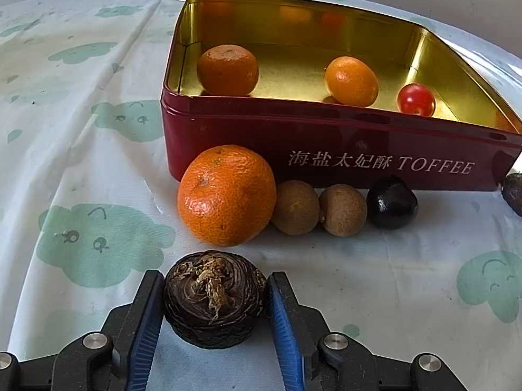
Q1. After turning this image 90 degrees to the left, is the red tomato @ 416,99 in the bottom or top half?
A1. top

Q2. Which way must the camera pan, right or left, for the red tomato @ 416,99 to leave the frame without ever passing the middle?
A2. left

Q3. Suppose the image is a map with north at the top. Is the red tomato @ 416,99 north of the orange @ 228,189?
A3. yes

Q4. Which wording, closer to or farther from, turns 'the orange @ 228,189 is ___ the lens than the red tomato @ 416,99' into an incorrect statement?
A4. farther from

Q5. If the photo is rotated 90 degrees clockwise, which ends up farther right: the orange @ 228,189 or the red tomato @ 416,99?
A5. the red tomato

